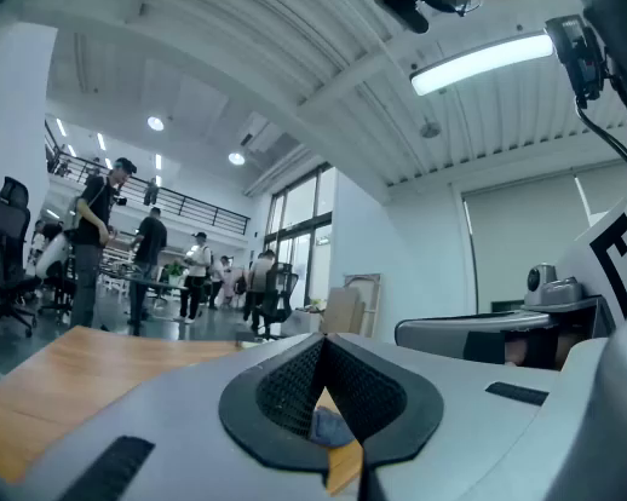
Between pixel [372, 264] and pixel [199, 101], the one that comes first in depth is pixel [372, 264].
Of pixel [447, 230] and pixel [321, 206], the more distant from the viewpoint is pixel [321, 206].
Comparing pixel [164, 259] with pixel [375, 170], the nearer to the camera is pixel [375, 170].
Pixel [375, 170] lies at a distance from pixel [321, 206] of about 221 centimeters.
